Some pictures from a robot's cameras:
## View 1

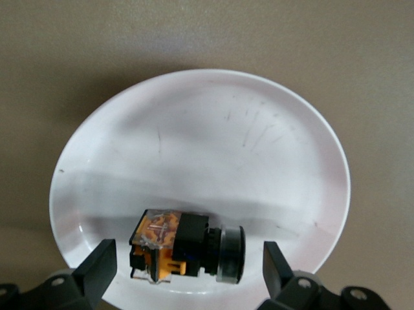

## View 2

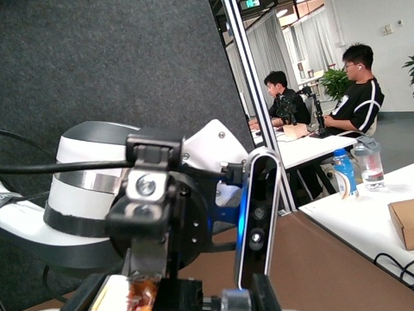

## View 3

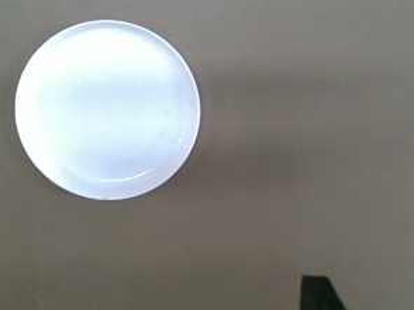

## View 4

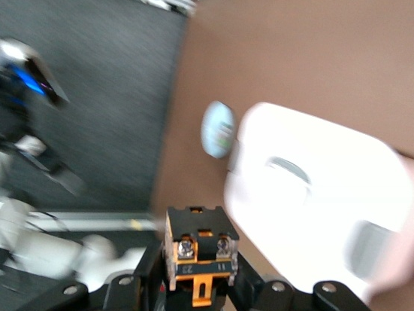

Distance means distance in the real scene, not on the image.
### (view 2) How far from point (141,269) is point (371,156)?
1323 millimeters.

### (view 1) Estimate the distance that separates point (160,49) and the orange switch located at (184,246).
111 millimeters.

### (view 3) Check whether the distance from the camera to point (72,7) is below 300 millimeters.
No.

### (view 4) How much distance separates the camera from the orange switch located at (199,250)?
120 millimeters.

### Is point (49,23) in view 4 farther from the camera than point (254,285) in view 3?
Yes.

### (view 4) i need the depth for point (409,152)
427 millimeters.

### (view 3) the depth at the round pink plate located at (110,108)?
557 millimeters.

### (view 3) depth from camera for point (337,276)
635 millimeters.

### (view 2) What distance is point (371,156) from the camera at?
1292 millimeters.

